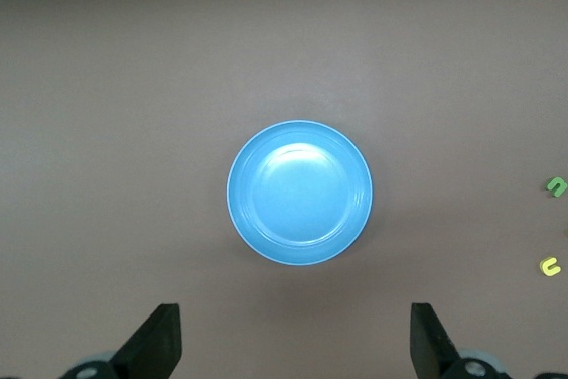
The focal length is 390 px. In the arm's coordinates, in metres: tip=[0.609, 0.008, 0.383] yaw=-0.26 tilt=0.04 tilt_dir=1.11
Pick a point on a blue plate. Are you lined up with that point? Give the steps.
Blue plate: at (300, 193)
Where the gripper would land: (312, 196)
Error right in the picture ≈ -0.017 m
Error up in the picture ≈ 0.005 m
Picture right, in the arm's axes = (cos(yaw), sin(yaw)) = (cos(-0.26), sin(-0.26)) = (0.966, -0.257)
Picture up, in the arm's axes = (-sin(yaw), cos(yaw)) = (0.257, 0.966)
Move = error right × picture right + error up × picture up = -0.017 × (0.966, -0.257) + 0.005 × (0.257, 0.966) = (-0.015, 0.009) m
New position = tip + move = (0.609, 0.008) + (-0.015, 0.009) = (0.594, 0.017) m
Length of the move = √((-0.015)² + 0.009²) = 0.017 m
Lined up (within 0.02 m)? 0.017 < 0.02, so yes
